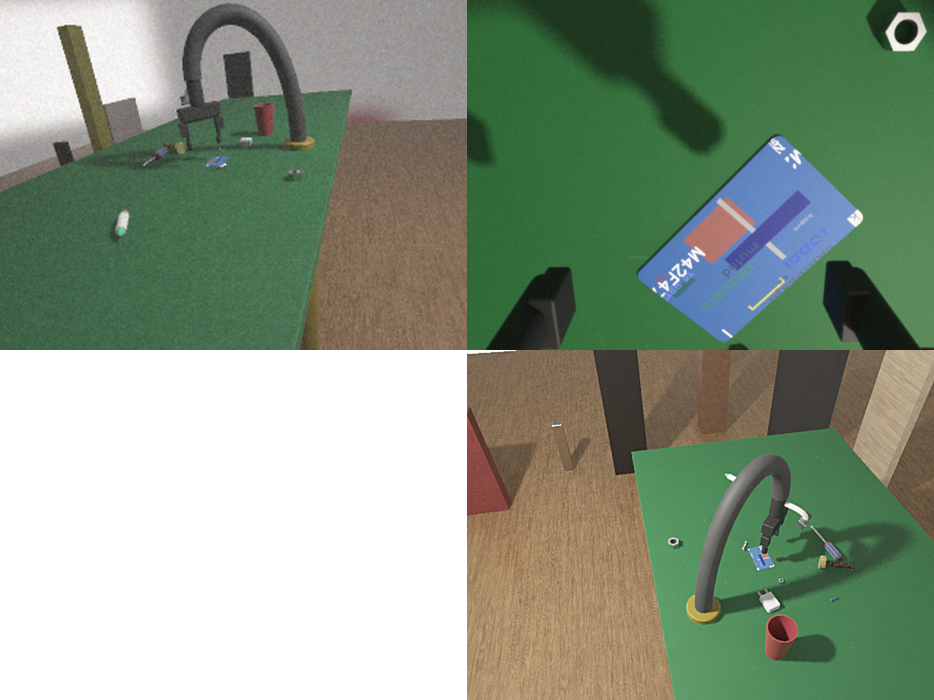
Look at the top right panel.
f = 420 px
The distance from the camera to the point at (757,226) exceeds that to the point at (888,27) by 3 centimeters.
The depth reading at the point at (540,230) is 17 centimeters.
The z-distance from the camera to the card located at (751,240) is 18 centimeters.
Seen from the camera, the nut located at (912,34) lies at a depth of 15 centimeters.
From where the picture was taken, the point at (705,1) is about 15 centimeters away.
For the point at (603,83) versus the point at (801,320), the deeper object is the point at (801,320).
